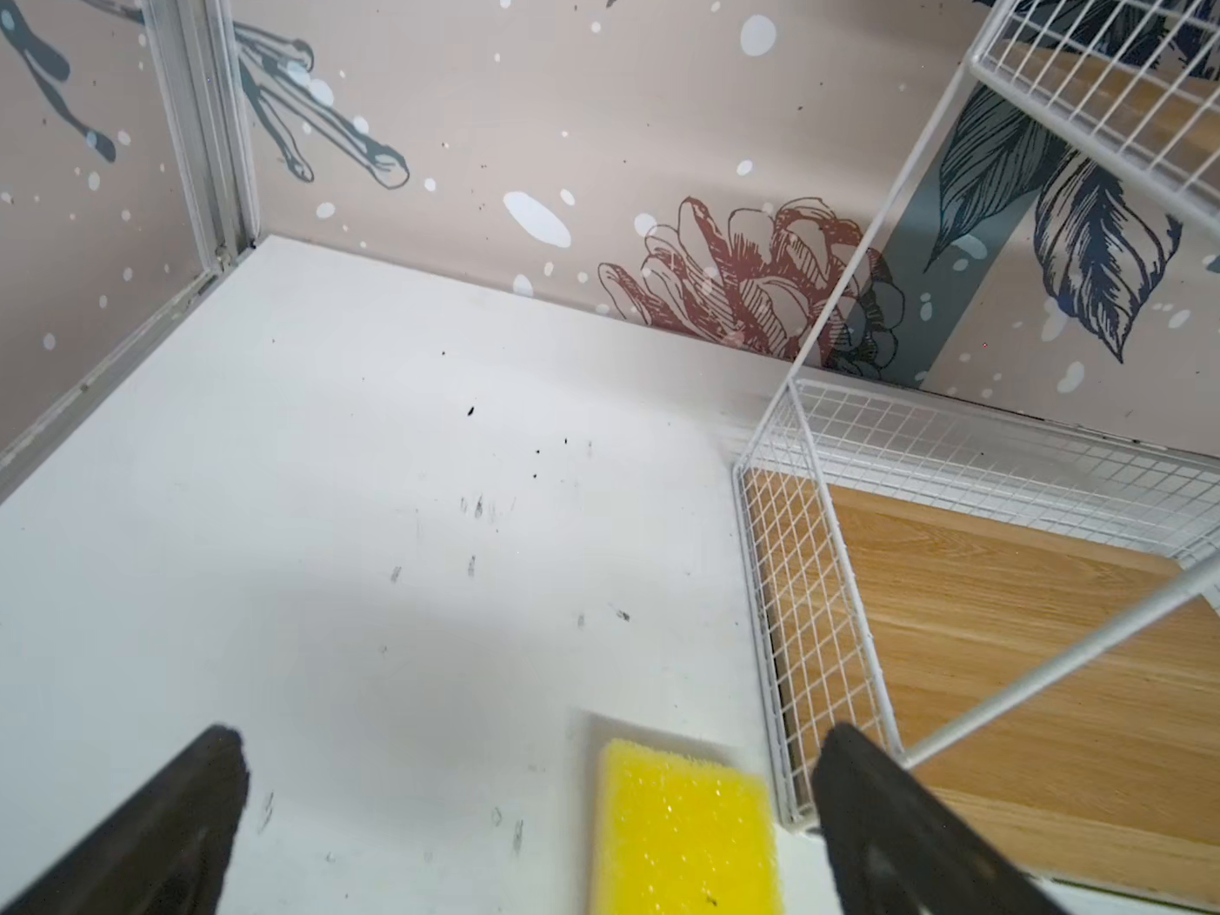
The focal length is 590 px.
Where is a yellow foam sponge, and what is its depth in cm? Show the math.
Pixel: (687, 852)
Edges: (595, 844), (774, 844)
Span in pixels = 774 - 595 = 179 px
Physical span ~ 7.3 cm
Distance from the camera = focal length * physical span / span in pixels = 590 * 7.3 / 179 = 24.1 cm
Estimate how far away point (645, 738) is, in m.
0.271
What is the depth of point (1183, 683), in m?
0.320
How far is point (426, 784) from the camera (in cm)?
24.5
